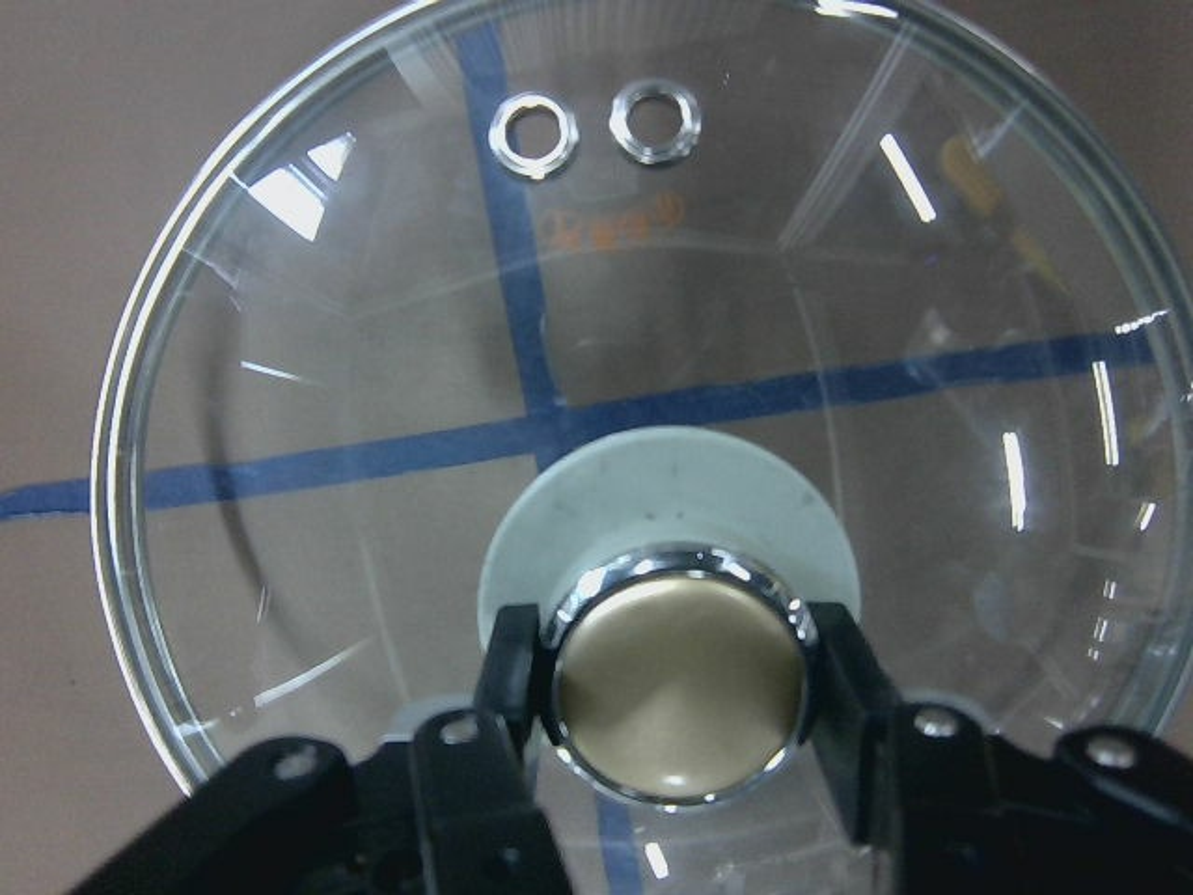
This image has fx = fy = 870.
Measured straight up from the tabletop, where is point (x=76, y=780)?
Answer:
about 0 mm
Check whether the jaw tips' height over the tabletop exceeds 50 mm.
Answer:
yes
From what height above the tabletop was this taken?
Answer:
about 226 mm
